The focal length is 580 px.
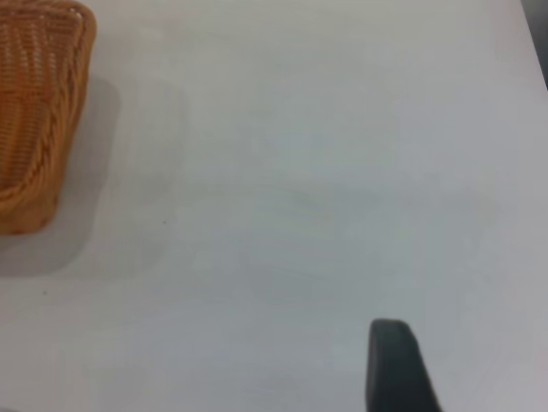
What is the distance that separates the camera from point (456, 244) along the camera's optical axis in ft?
1.600

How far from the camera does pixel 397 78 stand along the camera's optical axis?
58.0 cm

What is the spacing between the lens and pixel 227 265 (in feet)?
1.512

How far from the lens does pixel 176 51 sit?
0.576m

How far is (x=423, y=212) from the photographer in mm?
501

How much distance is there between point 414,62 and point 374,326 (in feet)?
0.943

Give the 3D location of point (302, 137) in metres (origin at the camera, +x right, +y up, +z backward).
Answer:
(0.026, 0.063, -0.533)

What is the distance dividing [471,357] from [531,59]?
13.11 inches

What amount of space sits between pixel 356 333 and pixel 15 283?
10.25 inches

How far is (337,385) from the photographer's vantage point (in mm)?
420

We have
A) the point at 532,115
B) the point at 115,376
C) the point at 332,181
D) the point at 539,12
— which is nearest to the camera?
the point at 115,376

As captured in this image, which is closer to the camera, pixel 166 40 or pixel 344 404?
pixel 344 404

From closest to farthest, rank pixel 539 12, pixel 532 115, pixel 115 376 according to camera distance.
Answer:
1. pixel 115 376
2. pixel 532 115
3. pixel 539 12

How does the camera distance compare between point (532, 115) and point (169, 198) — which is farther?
point (532, 115)

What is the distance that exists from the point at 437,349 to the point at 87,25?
0.366 m

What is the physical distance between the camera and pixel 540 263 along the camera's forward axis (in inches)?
19.06

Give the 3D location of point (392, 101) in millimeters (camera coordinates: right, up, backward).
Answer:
(114, 101, -564)

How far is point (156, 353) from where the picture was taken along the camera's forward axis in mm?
421

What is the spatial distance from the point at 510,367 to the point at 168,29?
0.438 metres

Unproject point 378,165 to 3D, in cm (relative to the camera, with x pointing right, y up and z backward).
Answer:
(9.3, 3.6, -52.4)

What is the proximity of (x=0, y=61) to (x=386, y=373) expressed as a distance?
1.629ft

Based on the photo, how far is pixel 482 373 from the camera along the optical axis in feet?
1.421

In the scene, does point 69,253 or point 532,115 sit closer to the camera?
point 69,253
